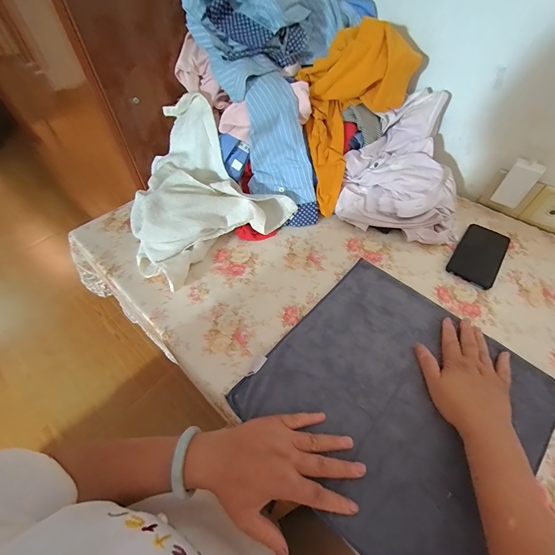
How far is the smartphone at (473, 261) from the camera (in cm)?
54.0
